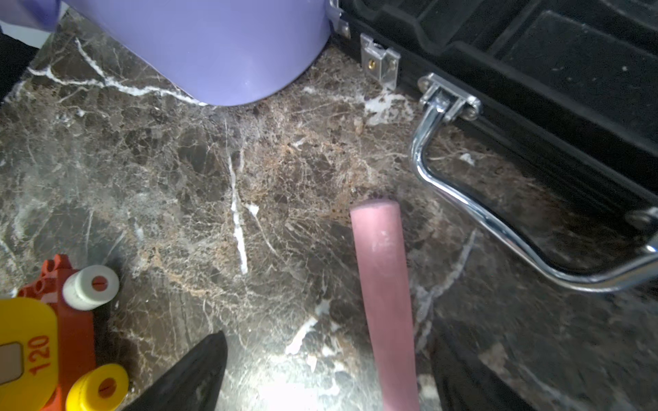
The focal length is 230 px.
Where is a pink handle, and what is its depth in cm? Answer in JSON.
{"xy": [375, 216], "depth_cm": 11.1}
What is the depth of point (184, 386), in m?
0.07
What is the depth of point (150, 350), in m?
0.16
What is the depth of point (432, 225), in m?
0.14
